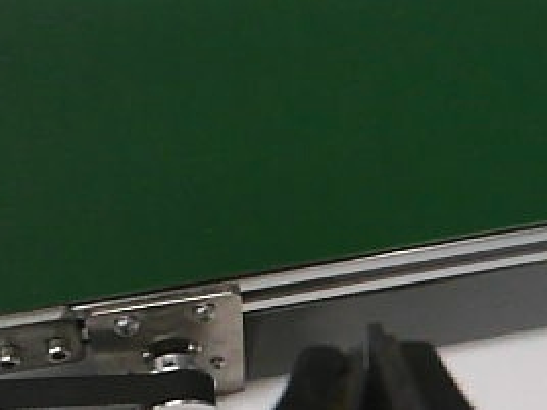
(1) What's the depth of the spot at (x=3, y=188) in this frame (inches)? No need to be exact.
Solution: 14
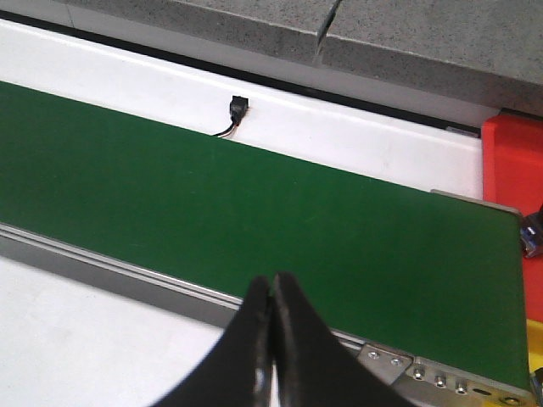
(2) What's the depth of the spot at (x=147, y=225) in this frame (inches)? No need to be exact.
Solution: 13
